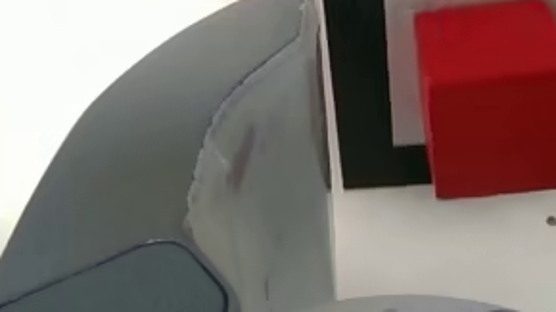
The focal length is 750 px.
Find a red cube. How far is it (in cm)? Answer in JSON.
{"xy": [499, 92], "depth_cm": 19.3}
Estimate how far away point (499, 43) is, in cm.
20.2
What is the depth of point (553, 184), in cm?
20.8
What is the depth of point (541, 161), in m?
0.20
